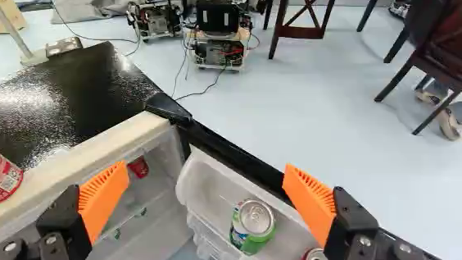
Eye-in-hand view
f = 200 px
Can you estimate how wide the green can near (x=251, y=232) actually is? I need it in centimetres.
around 6.2 cm
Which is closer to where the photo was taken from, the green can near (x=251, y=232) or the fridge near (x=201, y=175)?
the green can
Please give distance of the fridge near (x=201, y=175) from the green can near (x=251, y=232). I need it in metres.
around 0.136 m
